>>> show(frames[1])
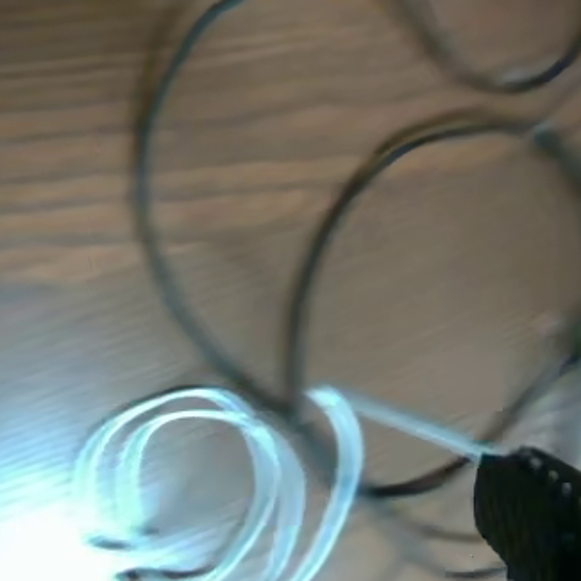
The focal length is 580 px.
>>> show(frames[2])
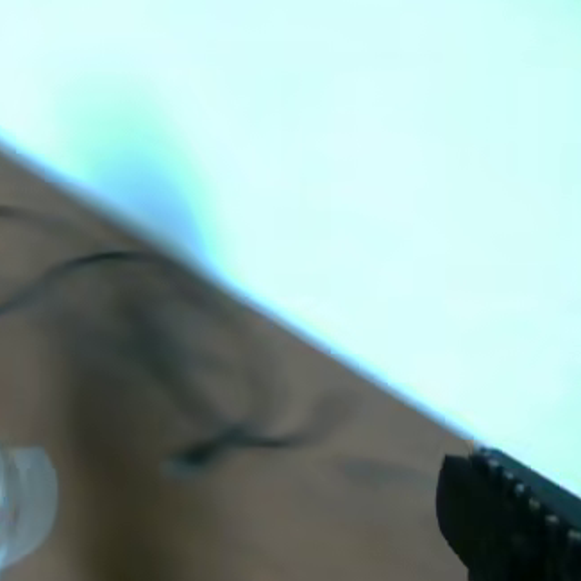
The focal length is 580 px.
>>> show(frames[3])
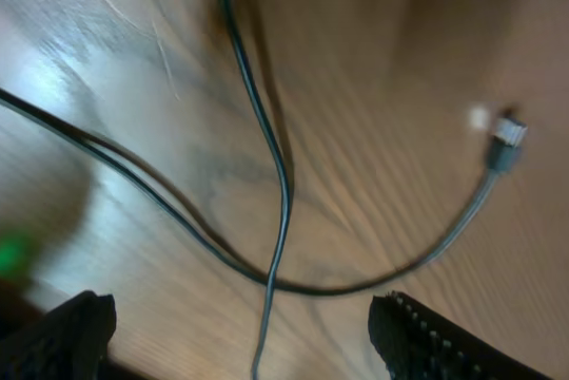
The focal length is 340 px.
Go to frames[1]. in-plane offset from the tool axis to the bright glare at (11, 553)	Left by 3.4 inches and down by 5.5 inches
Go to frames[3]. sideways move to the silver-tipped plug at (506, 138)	Right by 5.9 inches
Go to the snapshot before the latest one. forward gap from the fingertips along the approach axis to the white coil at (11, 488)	8.6 inches
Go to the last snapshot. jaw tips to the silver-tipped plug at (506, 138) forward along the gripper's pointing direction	4.6 inches
